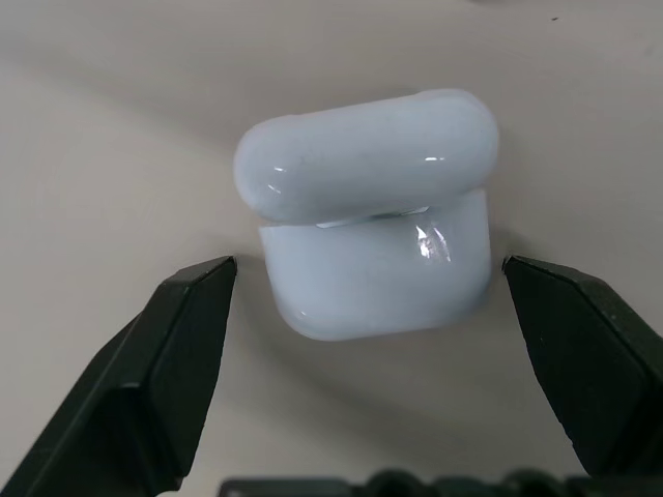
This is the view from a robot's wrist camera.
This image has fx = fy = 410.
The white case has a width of 49 millimetres.
